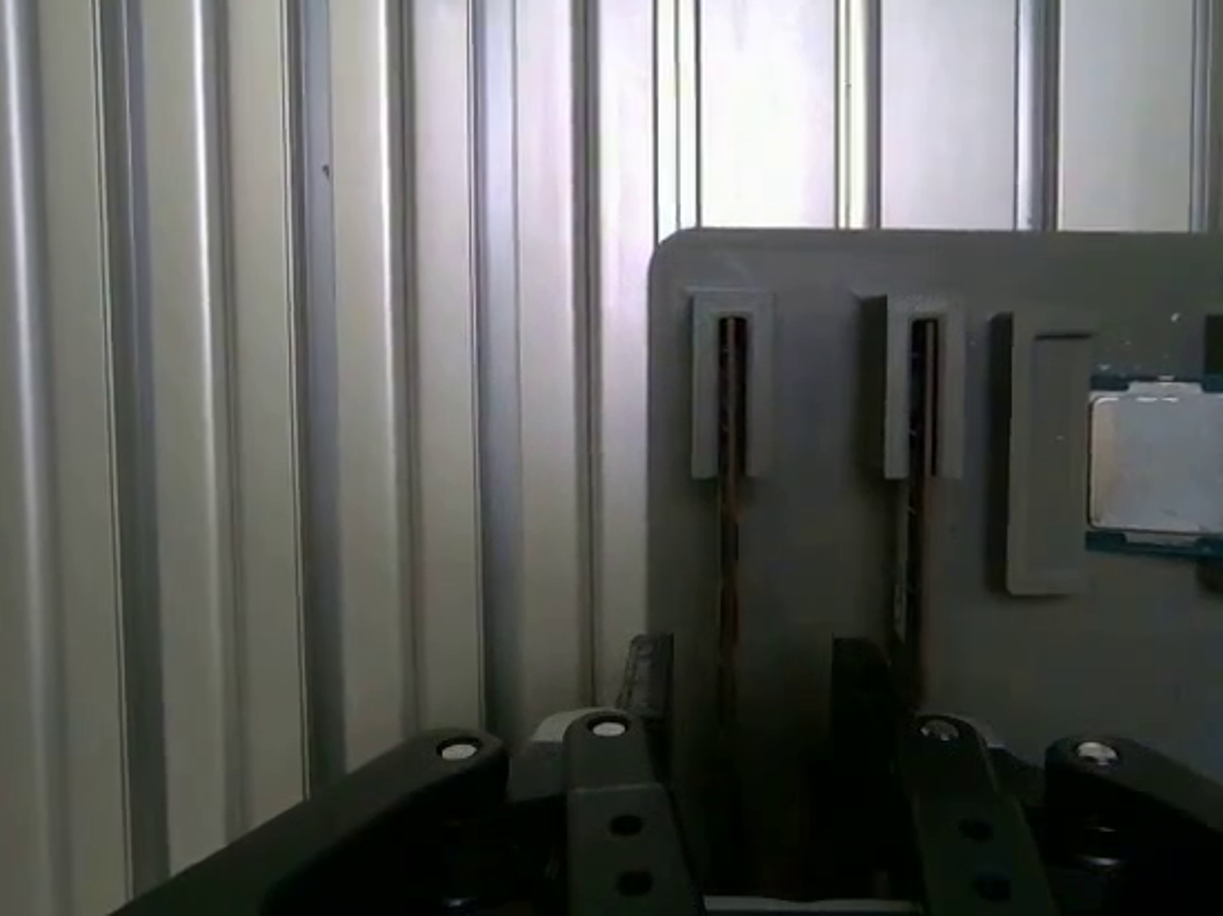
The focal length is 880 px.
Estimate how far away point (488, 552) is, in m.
0.20
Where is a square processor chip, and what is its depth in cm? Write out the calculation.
Pixel: (1177, 443)
Edges: (1173, 551), (1179, 378)
Size in the image = sqrt((1179 - 1173)^2 + (551 - 378)^2) = 173 px
Real size ≈ 3.6 cm
Distance from the camera = focal length * real size / size in the image = 880 * 3.6 / 173 = 18.3 cm
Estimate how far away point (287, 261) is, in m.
0.19
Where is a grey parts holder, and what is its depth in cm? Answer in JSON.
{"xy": [886, 416], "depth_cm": 16.7}
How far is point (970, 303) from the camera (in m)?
0.18
